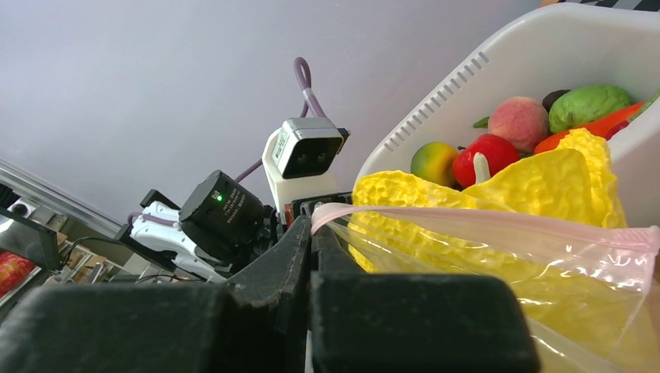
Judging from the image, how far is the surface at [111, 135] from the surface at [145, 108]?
3.6 inches.
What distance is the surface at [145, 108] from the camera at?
26.3 inches.
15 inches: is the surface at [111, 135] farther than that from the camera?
Yes.
